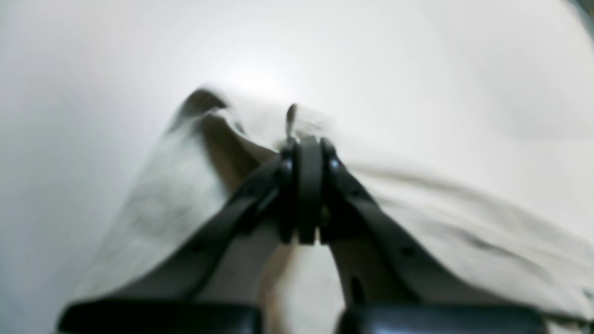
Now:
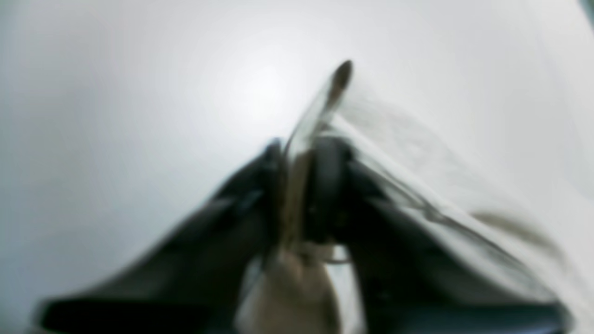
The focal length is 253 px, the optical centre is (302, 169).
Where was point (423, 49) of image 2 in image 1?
[295, 65]
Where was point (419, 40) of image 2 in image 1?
[291, 59]
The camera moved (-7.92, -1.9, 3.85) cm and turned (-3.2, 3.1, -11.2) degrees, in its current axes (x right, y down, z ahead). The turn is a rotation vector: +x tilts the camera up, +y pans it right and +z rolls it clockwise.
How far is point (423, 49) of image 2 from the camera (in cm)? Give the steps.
In image 1: (295, 65)
Lens distortion: small
Without the rotation = (295, 65) rotated by (3.2, -3.1, 11.2) degrees = (303, 47)
Disparity in x = 303 - 423 = -120 px
Pixels from centre = 303 - 302 = 1 px
Depth = (focal length * move right - pixels from centre * move ahead) / disparity = (253 * (-7.92) - 1 * 3.85) / (-120) = (-2003.76 - 3.85) / (-120) = -2007.61 / (-120) = 16.7 cm
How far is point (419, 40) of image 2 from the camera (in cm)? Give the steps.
In image 1: (291, 59)
Lens distortion: small
Without the rotation = (291, 59) rotated by (3.2, -3.1, 11.2) degrees = (300, 40)
Disparity in x = 300 - 419 = -119 px
Pixels from centre = 300 - 302 = -2 px
Depth = (focal length * move right - pixels from centre * move ahead) / disparity = (253 * (-7.92) - (-2) * 3.85) / (-119) = (-2003.76 - (-7.7)) / (-119) = -1996.06 / (-119) = 16.8 cm
